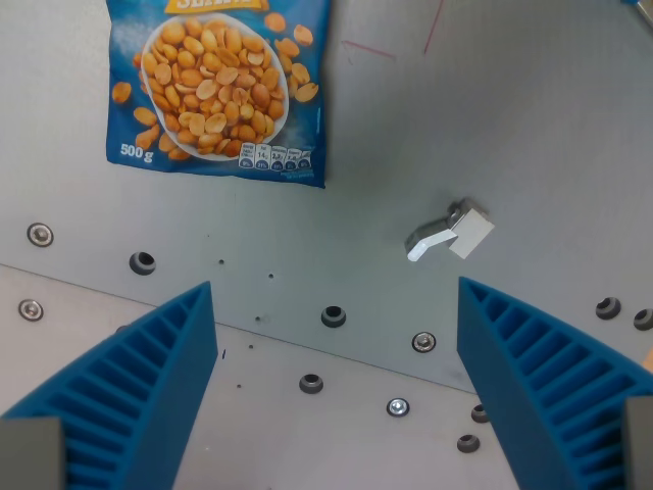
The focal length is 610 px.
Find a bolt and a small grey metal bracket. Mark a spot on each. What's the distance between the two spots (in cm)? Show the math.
Bolt: pixel (40, 233), depth ≈ 42.0 cm
Small grey metal bracket: pixel (451, 235), depth ≈ 39.8 cm
Difference across the image ≈ 27.4 cm
Depth difference = 42.0 − 39.8 = 2.2 cm
Straight-line distance = √(difference across the image² + depth difference²) = √(27.4² + 2.2²) = 27.5 cm
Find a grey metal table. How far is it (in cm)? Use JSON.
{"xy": [532, 123], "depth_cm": 39.1}
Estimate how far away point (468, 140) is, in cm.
39.4
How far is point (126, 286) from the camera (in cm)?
43.3
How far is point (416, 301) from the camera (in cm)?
43.7
